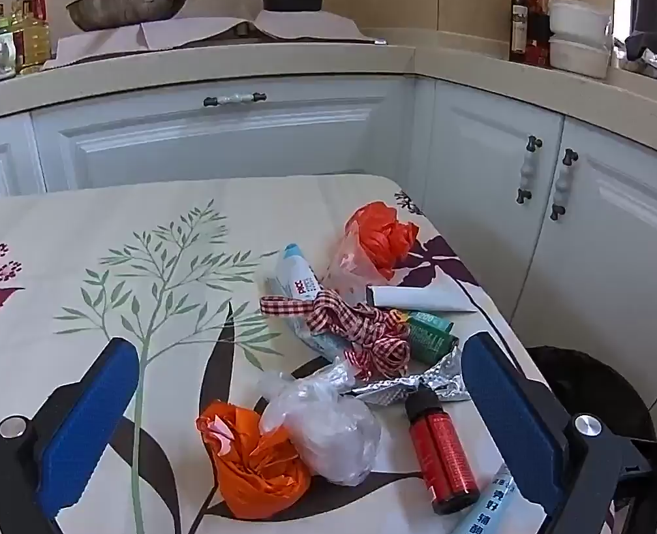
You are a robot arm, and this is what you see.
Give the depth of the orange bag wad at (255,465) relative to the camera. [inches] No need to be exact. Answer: 6 inches
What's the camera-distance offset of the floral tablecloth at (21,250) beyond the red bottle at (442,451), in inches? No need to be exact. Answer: 7 inches
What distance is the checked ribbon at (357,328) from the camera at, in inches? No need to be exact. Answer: 9 inches
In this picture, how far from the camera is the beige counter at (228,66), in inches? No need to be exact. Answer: 25 inches
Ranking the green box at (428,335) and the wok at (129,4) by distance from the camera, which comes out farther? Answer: the wok
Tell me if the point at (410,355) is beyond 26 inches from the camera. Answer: no
